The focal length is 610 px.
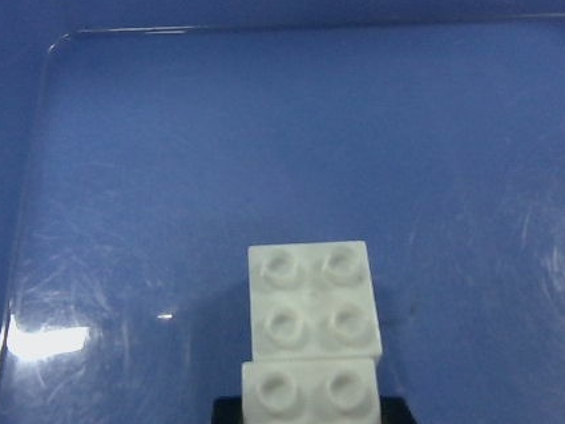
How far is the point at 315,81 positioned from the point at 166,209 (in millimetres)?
74

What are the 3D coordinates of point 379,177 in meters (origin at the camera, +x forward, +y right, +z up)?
(0.204, 0.032, 0.011)

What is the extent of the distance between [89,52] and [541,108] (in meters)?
0.17

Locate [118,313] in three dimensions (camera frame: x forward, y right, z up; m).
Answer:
(0.177, -0.047, -0.029)

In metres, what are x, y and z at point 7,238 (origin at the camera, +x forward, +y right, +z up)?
(0.187, -0.085, -0.008)

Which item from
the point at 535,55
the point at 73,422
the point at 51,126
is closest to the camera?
the point at 73,422

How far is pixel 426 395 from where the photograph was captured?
16.7cm

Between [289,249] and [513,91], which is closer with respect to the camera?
[289,249]

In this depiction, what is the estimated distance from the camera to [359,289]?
16.0 cm

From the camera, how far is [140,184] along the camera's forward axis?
201 mm

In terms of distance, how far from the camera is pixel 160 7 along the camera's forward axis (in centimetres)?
23.0

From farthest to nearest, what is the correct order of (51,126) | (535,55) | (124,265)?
1. (535,55)
2. (51,126)
3. (124,265)

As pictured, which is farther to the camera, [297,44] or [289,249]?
[297,44]

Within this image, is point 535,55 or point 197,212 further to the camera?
point 535,55

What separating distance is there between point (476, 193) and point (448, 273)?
3.2cm

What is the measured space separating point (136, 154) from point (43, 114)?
39 millimetres

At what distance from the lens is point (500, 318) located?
179 millimetres

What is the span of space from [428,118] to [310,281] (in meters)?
0.09

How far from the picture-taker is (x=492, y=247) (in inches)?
7.51

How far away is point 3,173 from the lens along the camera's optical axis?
19.4cm

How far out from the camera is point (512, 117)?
21.8cm

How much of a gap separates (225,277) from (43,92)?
0.10 metres

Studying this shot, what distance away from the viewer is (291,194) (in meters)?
0.20
